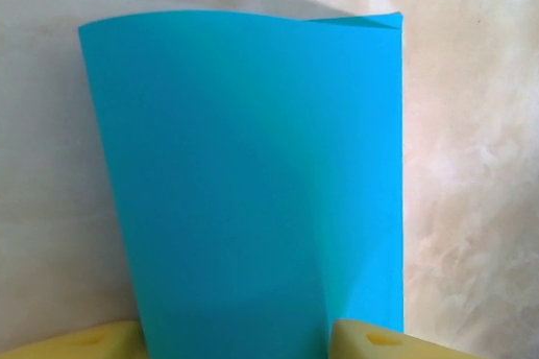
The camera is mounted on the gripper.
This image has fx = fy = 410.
* **the paper seen at x=247, y=195 depth (from camera):** 84 mm
* **gripper centering move for the paper seen at x=247, y=195:** right by 3 mm and up by 33 mm
